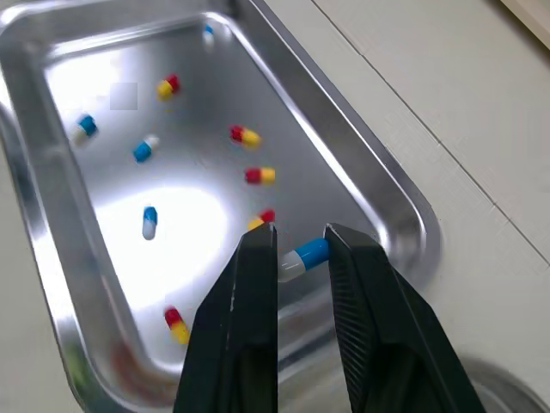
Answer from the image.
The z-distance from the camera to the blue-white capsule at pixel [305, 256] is 92 mm.
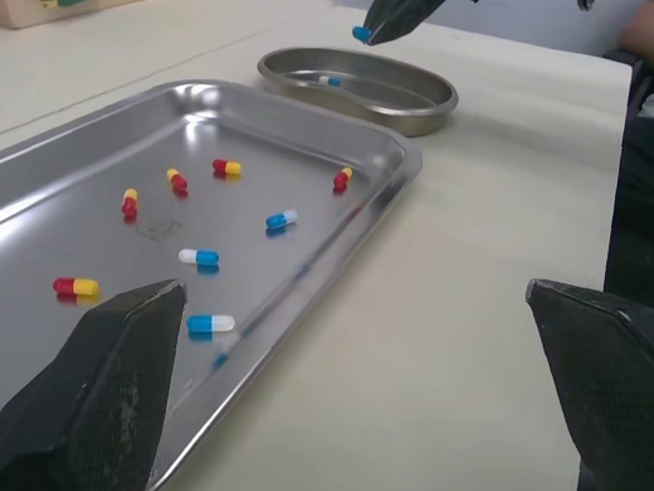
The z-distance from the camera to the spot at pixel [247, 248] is 267 mm.
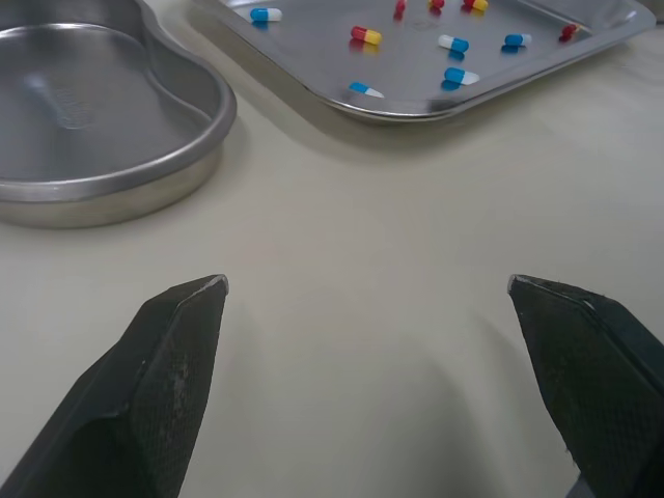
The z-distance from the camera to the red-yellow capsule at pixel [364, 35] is 259 mm.
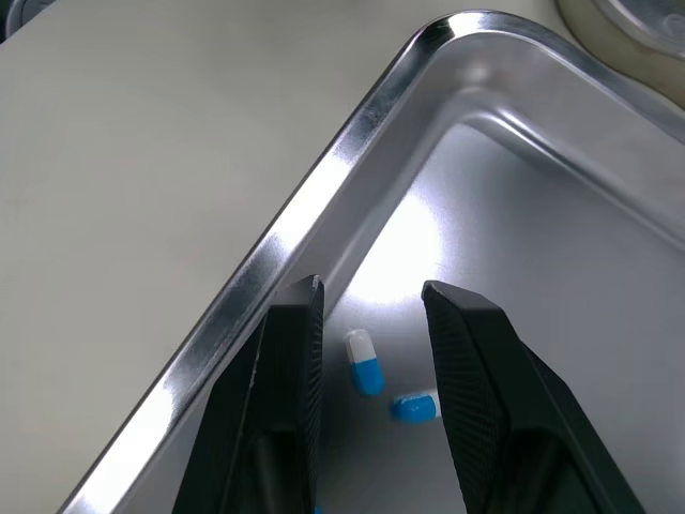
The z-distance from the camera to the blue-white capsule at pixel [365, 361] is 136 mm.
